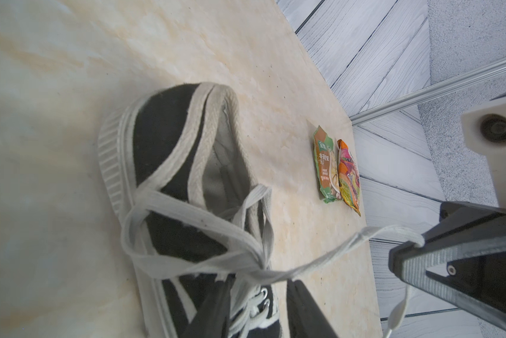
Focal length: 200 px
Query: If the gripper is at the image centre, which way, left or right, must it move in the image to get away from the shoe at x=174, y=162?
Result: Right.
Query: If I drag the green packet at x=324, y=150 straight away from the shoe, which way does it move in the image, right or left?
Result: Right.
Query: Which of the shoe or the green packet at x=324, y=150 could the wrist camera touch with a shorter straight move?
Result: The shoe.
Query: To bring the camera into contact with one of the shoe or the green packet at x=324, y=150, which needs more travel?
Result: The green packet.
